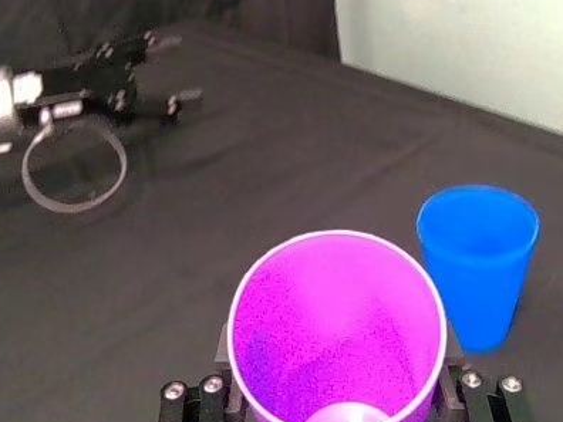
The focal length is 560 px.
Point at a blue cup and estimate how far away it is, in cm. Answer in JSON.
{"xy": [476, 230], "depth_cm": 34.3}
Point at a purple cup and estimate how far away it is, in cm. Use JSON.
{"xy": [339, 333], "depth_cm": 18.9}
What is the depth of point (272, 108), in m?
0.639
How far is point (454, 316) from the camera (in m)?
0.320
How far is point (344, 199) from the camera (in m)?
0.478
